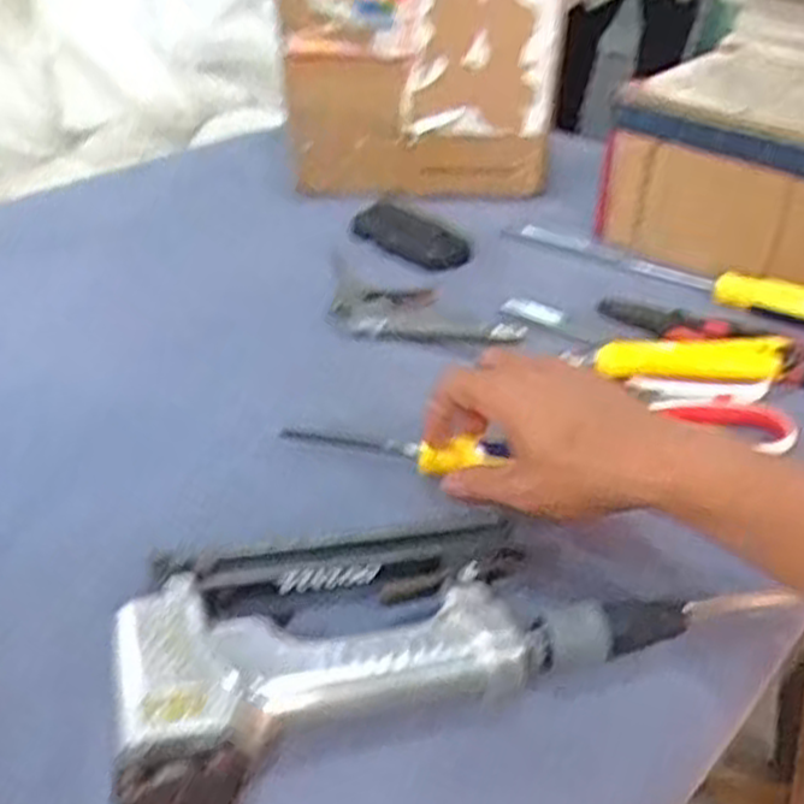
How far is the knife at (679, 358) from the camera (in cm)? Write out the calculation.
Opposite edges: (591, 363), (786, 358)
True size across the line of sight: about 12.7 cm
Size in pixels = sqrt((786 - 591)^2 + (363 - 358)^2) = 195 px
Focal length: about 960 px
Distance = focal length * true size / size in pixels = 960 * 12.7 / 195 = 62.5 cm
